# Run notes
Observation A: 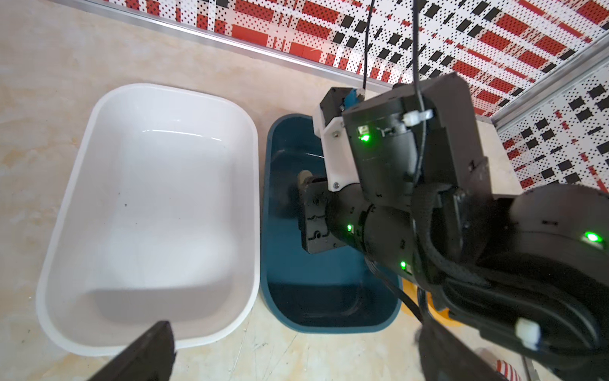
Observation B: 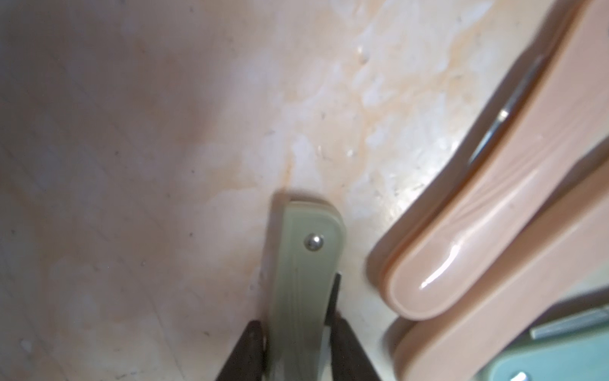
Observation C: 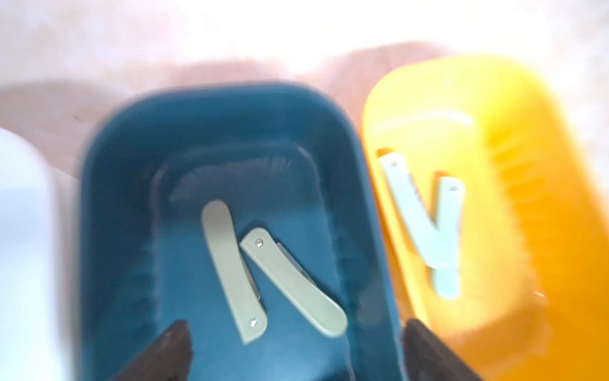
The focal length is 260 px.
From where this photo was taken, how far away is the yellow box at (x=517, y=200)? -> roughly 244 millimetres
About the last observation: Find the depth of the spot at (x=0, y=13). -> roughly 207 millimetres
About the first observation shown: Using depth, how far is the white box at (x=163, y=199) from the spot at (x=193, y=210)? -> roughly 35 millimetres
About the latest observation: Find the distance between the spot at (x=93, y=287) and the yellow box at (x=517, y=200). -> roughly 328 millimetres
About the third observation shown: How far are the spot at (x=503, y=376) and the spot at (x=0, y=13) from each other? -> roughly 506 millimetres
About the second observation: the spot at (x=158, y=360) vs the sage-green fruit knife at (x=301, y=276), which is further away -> the spot at (x=158, y=360)
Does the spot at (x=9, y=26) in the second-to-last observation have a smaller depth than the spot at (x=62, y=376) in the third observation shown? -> yes
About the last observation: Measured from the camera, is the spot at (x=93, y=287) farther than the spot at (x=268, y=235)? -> no
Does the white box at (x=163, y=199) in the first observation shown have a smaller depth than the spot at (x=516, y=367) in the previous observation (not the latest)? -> no
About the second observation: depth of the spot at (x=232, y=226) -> roughly 88 millimetres
